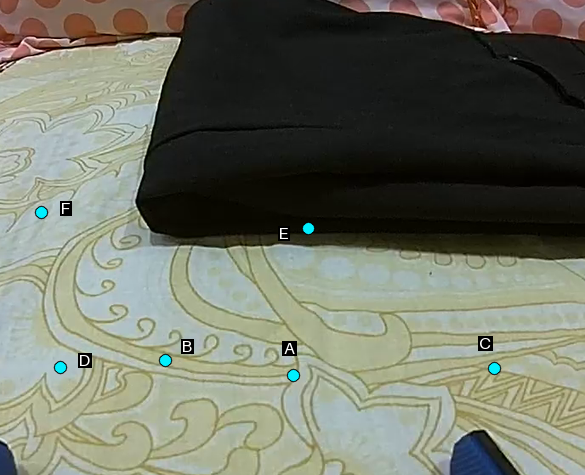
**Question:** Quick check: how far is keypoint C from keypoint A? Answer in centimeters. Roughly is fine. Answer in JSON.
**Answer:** {"value_cm": 5}

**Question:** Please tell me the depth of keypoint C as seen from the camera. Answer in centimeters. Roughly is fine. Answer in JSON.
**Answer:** {"value_cm": 13}

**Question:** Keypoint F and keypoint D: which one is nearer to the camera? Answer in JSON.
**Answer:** {"value": "keypoint D"}

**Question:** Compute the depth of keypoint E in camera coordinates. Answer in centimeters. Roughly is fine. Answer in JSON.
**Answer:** {"value_cm": 17}

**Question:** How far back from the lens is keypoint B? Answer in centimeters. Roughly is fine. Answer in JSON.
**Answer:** {"value_cm": 12}

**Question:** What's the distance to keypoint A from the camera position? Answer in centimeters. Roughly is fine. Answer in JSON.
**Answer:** {"value_cm": 12}

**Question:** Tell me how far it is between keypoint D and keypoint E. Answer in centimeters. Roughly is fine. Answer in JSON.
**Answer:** {"value_cm": 9}

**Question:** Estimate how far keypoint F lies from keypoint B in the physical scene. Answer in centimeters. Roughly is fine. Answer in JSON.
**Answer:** {"value_cm": 9}

